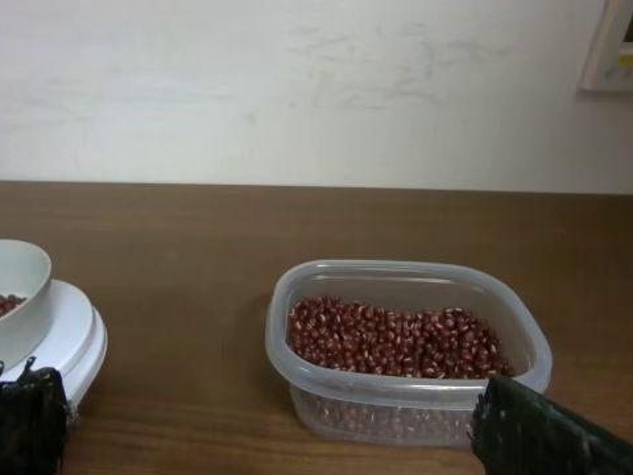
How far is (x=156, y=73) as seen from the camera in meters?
0.55

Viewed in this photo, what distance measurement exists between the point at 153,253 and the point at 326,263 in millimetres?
232

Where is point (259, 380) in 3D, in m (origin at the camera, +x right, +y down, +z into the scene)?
(-0.043, 0.105, 0.313)

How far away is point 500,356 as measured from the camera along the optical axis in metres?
0.28

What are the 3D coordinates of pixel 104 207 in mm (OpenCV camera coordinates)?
(-283, -40, 547)

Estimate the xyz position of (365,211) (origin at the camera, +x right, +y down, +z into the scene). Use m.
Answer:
(0.063, -0.033, 0.565)

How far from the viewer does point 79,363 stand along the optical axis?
281mm

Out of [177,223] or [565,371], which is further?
[177,223]

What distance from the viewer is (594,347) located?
0.36 m

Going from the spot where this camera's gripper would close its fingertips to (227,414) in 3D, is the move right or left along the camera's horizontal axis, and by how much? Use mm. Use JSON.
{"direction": "left", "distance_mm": 52}

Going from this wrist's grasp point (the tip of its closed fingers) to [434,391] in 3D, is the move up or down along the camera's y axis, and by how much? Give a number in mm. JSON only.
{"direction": "down", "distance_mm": 44}

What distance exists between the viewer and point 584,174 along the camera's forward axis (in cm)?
62.4

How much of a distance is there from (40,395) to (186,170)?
22.44 inches

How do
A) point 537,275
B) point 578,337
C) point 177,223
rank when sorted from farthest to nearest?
point 177,223 → point 537,275 → point 578,337

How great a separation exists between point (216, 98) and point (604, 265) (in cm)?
49.5

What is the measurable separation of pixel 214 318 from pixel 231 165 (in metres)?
0.30

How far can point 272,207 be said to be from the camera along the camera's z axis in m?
0.56

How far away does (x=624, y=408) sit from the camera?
1.023 feet

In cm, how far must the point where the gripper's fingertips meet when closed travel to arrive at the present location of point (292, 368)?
14.0

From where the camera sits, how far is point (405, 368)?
0.28 m

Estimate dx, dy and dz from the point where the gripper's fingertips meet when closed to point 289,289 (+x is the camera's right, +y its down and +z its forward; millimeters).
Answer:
(-10, 1, 198)

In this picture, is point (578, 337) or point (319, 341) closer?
point (319, 341)

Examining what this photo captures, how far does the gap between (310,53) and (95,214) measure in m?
0.35

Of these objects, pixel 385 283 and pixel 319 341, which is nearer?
pixel 319 341

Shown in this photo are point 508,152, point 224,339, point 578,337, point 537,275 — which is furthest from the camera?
point 508,152

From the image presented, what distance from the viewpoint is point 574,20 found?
0.53 metres

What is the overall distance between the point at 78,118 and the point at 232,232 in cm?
29.9
